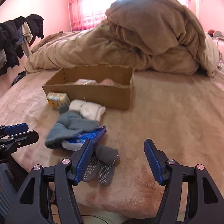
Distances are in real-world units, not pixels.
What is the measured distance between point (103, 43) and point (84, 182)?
18.56 inches

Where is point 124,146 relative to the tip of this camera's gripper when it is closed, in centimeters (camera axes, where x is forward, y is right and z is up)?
(6.2, 1.4, -2.7)

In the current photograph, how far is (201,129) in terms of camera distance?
19.0 centimetres

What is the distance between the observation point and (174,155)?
16.0 centimetres

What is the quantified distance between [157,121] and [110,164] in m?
0.140

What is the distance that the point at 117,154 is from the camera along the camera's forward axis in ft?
0.537

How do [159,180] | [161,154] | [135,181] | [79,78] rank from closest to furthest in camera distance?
[159,180] < [161,154] < [135,181] < [79,78]

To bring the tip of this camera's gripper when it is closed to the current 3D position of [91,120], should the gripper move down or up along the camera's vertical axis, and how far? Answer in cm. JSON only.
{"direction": "up", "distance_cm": 2.2}

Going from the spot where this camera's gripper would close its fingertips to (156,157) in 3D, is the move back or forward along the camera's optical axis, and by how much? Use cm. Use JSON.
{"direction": "back", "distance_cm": 5.0}

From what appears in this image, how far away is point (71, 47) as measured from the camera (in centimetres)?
43.0

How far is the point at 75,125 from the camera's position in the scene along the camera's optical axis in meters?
0.188

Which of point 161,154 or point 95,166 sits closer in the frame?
point 161,154

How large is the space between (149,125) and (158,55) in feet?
1.087

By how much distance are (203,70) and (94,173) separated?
0.718m

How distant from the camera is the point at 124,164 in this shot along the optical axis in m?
0.168

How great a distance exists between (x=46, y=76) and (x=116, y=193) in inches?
24.29

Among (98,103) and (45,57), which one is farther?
(45,57)

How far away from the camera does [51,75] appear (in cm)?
49.2

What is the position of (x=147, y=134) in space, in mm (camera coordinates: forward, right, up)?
(203, 72, -46)

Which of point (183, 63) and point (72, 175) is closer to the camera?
point (72, 175)

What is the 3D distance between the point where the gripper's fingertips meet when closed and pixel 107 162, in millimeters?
58

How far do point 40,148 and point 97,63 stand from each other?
390 millimetres

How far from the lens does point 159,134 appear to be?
0.656 ft

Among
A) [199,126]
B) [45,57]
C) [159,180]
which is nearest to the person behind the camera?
[159,180]

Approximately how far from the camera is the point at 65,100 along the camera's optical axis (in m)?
0.249

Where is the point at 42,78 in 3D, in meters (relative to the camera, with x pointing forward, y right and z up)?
(0.488, -0.397, 0.188)

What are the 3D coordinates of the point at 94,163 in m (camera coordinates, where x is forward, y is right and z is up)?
(0.170, -0.031, -0.090)
